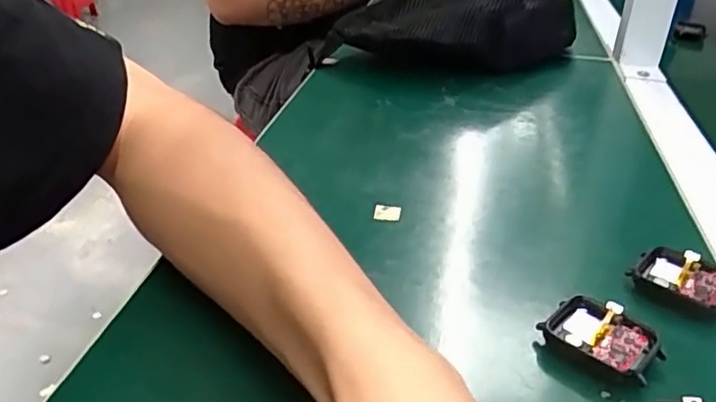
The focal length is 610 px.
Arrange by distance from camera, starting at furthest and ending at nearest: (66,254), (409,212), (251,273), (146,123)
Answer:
(66,254) → (409,212) → (146,123) → (251,273)

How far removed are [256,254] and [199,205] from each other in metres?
0.049

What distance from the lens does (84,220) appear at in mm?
1698

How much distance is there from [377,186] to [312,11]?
584 mm

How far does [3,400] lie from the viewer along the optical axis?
1.146 meters

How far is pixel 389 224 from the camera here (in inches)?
14.31

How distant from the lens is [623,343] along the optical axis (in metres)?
0.268

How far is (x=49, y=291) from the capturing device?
1424 millimetres

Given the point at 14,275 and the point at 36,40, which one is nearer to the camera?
the point at 36,40

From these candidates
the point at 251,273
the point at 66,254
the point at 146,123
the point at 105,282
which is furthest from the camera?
the point at 66,254

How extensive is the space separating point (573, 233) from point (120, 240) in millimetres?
1258

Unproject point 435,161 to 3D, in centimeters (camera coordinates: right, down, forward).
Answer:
(5.5, -2.8, 43.0)

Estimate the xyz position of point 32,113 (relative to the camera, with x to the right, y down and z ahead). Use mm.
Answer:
(-149, -40, 277)

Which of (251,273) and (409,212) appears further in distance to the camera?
(409,212)

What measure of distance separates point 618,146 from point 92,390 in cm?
57.2

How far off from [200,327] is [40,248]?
1558 mm

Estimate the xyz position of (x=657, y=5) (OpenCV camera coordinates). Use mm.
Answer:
(278, -182, 557)

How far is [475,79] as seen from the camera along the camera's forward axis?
57.6 centimetres

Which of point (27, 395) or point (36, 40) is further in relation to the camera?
point (27, 395)

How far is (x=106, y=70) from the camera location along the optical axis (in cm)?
32.2

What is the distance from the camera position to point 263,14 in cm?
95.2

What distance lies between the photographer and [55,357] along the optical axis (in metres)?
1.251

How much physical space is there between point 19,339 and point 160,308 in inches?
48.22
